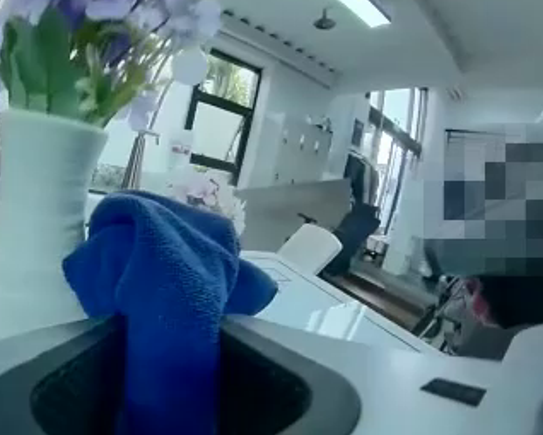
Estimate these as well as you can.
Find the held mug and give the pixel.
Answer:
held mug not visible
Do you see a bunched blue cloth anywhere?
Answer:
yes
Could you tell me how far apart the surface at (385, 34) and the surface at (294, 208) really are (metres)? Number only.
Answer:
2.23
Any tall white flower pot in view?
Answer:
yes
